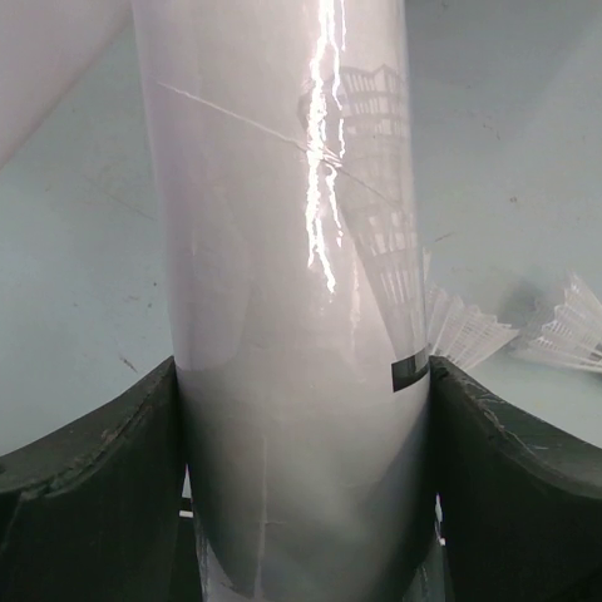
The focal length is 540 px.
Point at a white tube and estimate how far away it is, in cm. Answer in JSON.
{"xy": [276, 84], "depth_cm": 10.3}
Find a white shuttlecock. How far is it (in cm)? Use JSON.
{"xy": [571, 337], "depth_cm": 32.9}
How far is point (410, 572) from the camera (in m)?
0.121
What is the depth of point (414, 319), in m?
0.124
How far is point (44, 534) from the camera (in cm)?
6.4
